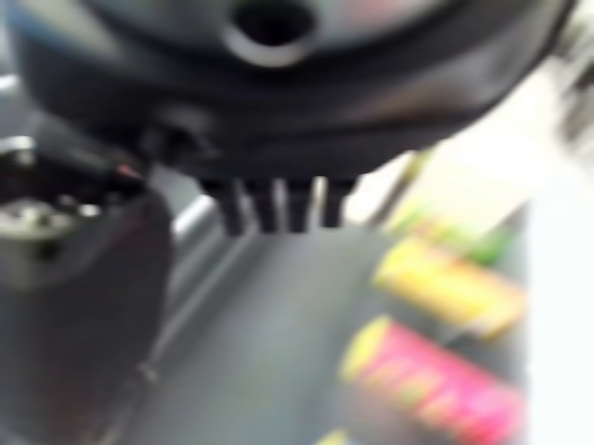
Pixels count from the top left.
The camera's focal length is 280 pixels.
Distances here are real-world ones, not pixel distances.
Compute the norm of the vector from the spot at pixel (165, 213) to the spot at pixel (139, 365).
0.050 meters
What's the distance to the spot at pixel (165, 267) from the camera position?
0.084 meters
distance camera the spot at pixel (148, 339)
0.089 meters
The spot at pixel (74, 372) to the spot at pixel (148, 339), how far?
0.021 meters
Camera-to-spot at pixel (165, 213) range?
0.077 meters
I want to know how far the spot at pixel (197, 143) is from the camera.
0.059 meters
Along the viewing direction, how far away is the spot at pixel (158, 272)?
0.081 meters
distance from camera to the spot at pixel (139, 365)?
0.087 meters
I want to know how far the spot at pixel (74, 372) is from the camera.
0.069 meters
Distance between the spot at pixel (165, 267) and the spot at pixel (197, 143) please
0.043 meters
